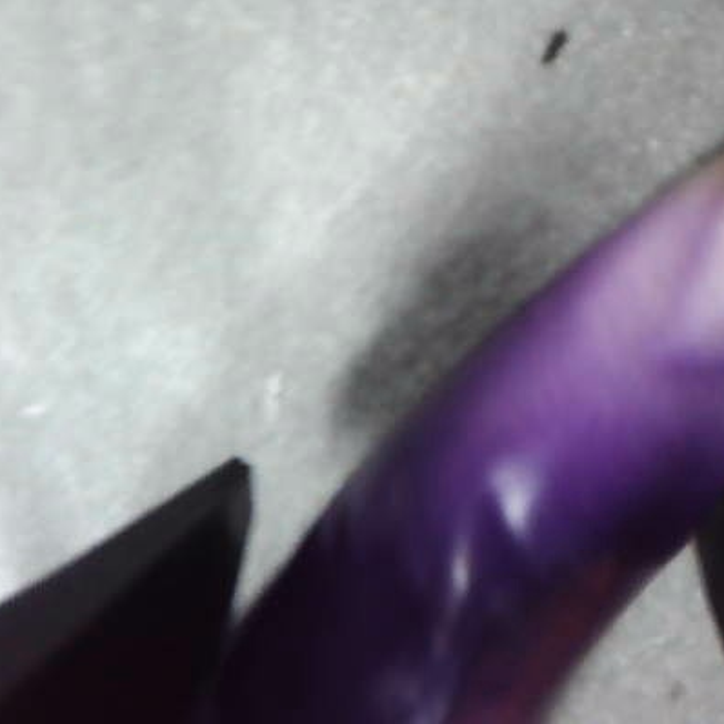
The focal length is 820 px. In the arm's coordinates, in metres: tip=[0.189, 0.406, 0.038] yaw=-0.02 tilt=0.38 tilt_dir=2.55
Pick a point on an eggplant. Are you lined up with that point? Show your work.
Eggplant: pixel (601, 452)
Going straight down, the gripper lands at: (473, 482)
Offset right in the image ≈ 0.023 m
Offset up in the image ≈ 0.018 m
Image right, in the arm's axes = (cos(yaw), sin(yaw)) = (cos(-0.02), sin(-0.02)) = (1.000, -0.020)
Image up, in the arm's axes = (-sin(yaw), cos(yaw)) = (0.020, 1.000)
Move = offset right · image right + offset up · image up = 0.023 · (1.000, -0.020) + 0.018 · (0.020, 1.000) = (0.023, 0.018) m
Target = tip + move = (0.189, 0.406) + (0.023, 0.018) = (0.212, 0.424) m
Length of the move = √(0.023² + 0.018²) = 0.029 m
Lined up (within 0.02 m)? 0.029 ≥ 0.02, so no
